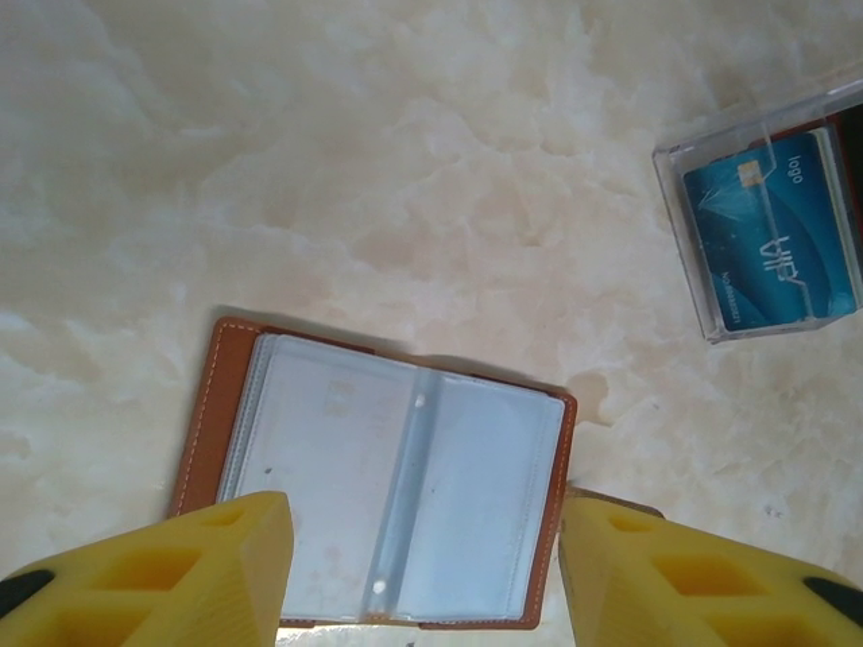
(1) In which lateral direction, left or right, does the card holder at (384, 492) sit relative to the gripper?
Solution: Left.
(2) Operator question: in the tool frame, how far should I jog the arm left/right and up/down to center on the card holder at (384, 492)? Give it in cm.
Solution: 1.6 centimeters to the left, 7.2 centimeters down.
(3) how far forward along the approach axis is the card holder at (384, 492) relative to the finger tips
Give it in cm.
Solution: About 8.4 centimeters.
